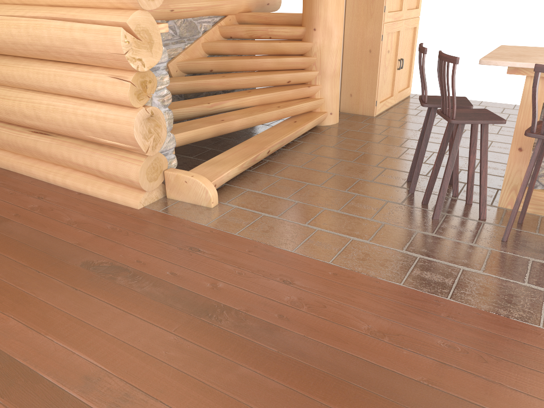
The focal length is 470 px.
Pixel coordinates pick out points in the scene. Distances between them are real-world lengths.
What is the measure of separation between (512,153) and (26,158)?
4.74m

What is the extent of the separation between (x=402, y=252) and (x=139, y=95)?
95.3 inches

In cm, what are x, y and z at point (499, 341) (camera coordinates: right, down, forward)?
(125, 76, 260)

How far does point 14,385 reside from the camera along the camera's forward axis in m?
2.32

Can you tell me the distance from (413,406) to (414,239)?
5.42ft

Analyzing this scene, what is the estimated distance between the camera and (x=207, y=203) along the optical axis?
165 inches

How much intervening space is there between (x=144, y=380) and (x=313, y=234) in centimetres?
181

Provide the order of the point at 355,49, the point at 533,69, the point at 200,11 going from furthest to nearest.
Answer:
the point at 355,49
the point at 200,11
the point at 533,69

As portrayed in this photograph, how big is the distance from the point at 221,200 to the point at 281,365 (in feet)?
7.02

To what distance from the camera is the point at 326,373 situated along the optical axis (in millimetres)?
2388

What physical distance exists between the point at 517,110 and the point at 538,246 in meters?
4.66

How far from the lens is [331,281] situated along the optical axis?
3.14 meters

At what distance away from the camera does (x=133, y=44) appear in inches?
143

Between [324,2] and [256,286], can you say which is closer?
[256,286]

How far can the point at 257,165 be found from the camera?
518 cm

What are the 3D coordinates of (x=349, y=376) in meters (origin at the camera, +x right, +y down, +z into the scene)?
(0.39, 0.87, 2.37)

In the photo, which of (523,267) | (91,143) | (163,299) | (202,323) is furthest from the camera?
(91,143)

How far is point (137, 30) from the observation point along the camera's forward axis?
365 cm

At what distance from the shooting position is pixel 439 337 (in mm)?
2636

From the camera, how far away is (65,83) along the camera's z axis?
13.6 ft

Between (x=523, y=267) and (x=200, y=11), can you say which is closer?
(x=523, y=267)

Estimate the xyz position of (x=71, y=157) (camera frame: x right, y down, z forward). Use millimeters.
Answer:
(-1906, -443, 4490)

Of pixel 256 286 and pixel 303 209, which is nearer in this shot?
pixel 256 286
